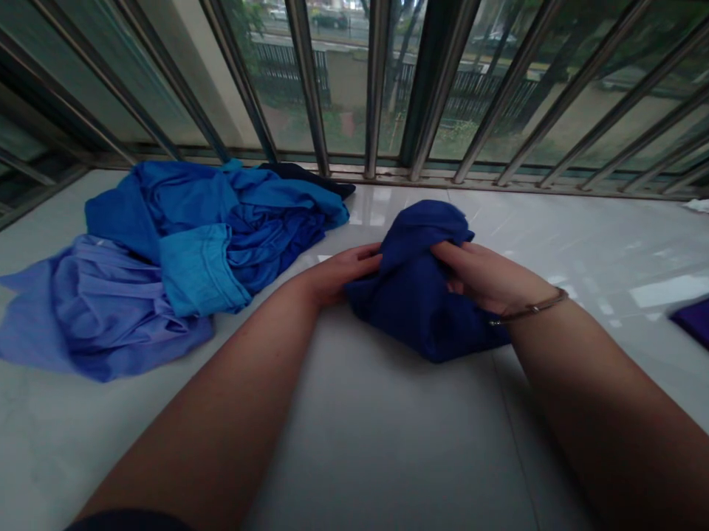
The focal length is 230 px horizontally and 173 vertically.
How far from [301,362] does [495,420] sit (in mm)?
233

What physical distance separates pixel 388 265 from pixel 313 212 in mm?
207

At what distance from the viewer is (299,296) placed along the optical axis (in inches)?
10.57

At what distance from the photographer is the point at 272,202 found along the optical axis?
0.343 metres

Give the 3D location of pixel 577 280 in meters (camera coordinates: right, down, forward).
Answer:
(0.841, 0.077, 0.793)

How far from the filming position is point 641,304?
677mm

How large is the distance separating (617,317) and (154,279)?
1.215m

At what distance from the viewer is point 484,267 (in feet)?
0.688

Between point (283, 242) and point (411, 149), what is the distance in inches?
15.37

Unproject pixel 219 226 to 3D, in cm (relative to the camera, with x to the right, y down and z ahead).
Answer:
(-18.3, -7.1, 32.9)

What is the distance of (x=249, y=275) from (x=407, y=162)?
460mm

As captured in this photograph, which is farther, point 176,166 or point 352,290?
point 176,166

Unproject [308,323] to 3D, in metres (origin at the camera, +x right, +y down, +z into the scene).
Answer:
(-0.053, 0.090, 0.281)

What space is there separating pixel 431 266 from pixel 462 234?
2.77 inches

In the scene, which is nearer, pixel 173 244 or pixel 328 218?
pixel 173 244

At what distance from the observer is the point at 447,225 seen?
0.789 feet

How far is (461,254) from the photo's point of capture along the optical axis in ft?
0.726

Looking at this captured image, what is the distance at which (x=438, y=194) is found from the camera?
0.507 metres

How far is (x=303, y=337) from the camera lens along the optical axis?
10.83 inches

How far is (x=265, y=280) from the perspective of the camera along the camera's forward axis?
340 mm
